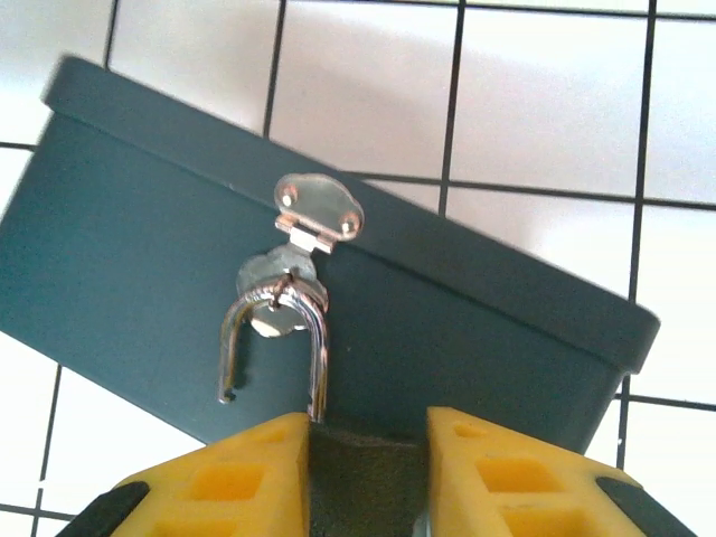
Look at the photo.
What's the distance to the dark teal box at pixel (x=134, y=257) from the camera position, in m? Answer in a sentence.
In this image, the depth of the dark teal box at pixel (x=134, y=257) is roughly 0.113 meters.
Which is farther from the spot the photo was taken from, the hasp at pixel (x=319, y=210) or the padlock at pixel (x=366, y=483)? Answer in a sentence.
Of the hasp at pixel (x=319, y=210) and the padlock at pixel (x=366, y=483), the one farther from the camera is the hasp.
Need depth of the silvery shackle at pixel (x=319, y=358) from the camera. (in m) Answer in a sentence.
The silvery shackle at pixel (x=319, y=358) has a depth from the camera of 0.107 meters.
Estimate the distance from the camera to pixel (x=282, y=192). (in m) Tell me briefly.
The range from the camera to pixel (x=282, y=192) is 0.110 meters.
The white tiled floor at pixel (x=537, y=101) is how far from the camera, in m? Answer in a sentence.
Looking through the camera, the white tiled floor at pixel (x=537, y=101) is about 0.233 meters away.
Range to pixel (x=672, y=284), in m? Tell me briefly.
In camera coordinates, pixel (x=672, y=284) has a depth of 0.222 meters.
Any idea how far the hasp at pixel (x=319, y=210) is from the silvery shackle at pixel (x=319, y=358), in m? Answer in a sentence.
As the crow flies, the hasp at pixel (x=319, y=210) to the silvery shackle at pixel (x=319, y=358) is 0.036 meters.
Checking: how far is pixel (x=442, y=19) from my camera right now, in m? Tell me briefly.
The distance between the lens and pixel (x=442, y=19) is 0.240 meters.
